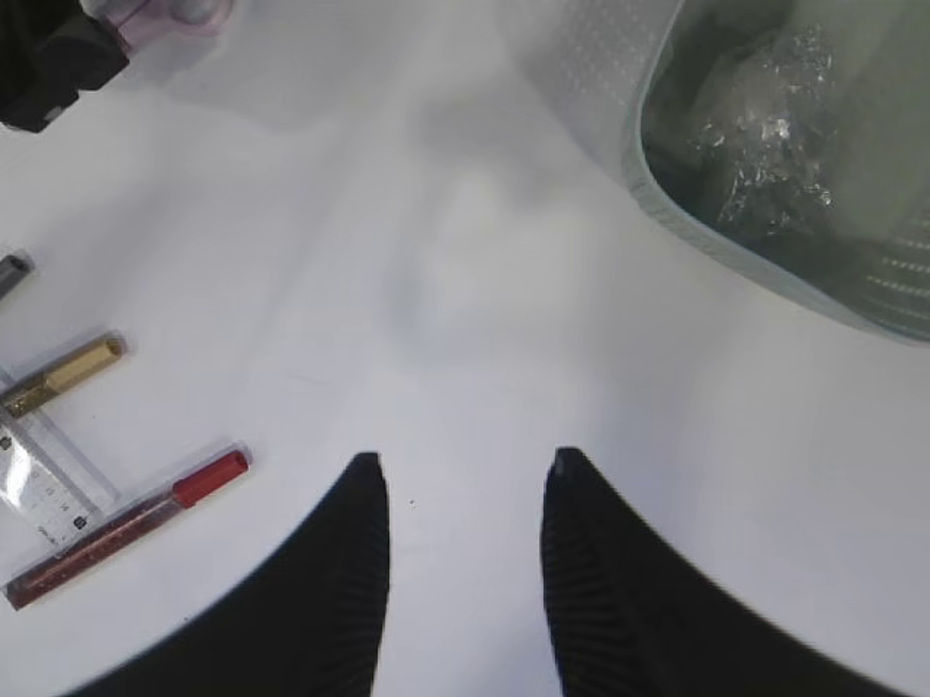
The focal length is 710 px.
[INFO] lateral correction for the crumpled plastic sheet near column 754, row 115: Right.
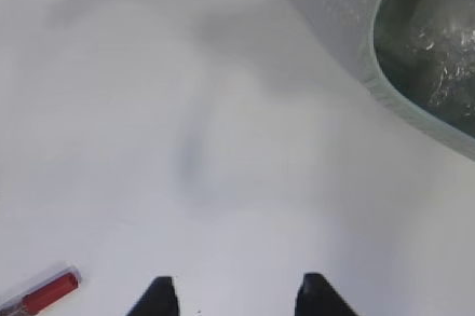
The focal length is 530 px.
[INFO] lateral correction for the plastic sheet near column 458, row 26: Right.
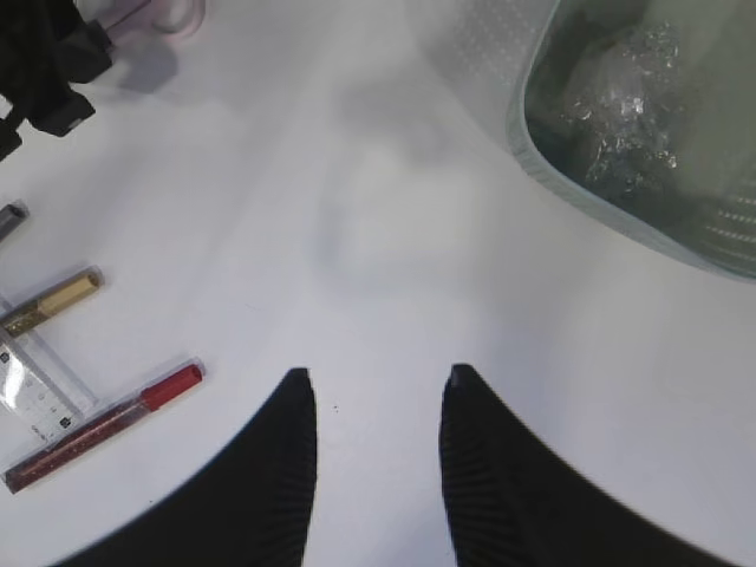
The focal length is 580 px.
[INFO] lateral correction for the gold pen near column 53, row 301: Left.
